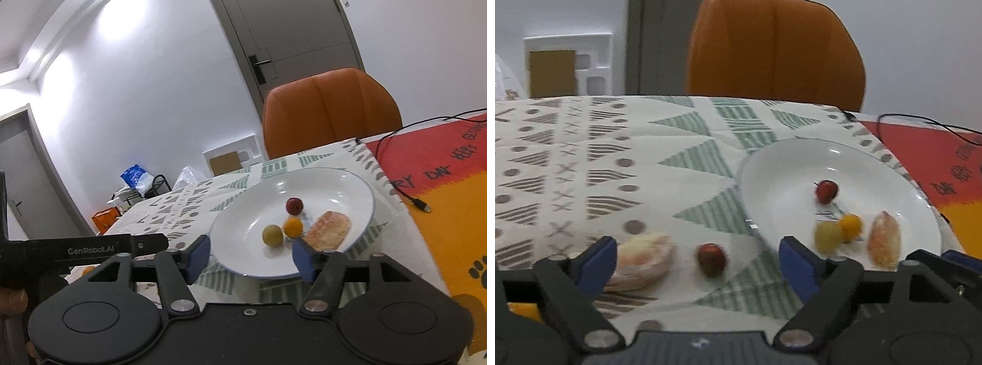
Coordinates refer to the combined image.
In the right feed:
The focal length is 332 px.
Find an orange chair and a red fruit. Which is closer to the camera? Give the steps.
Orange chair: pixel (774, 48), depth ≈ 76.0 cm
Red fruit: pixel (712, 260), depth ≈ 23.8 cm
Compare the depths: 23.8 < 76.0
Closer to the camera: red fruit
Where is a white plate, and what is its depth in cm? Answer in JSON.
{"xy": [774, 177], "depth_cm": 32.4}
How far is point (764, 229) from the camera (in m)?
0.251
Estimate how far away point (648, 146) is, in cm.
37.6
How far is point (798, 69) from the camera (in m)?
0.780
